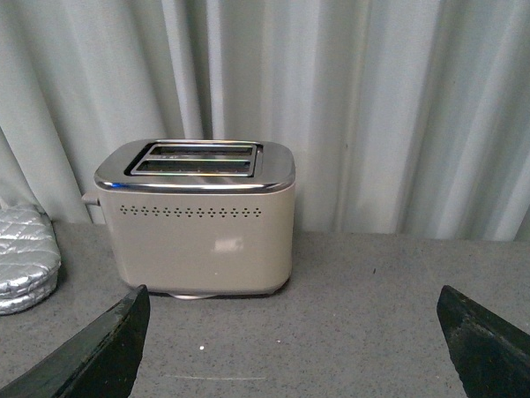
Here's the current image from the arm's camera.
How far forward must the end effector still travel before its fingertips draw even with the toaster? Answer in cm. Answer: 28.4
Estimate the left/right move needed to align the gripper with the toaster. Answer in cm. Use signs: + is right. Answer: -7.7
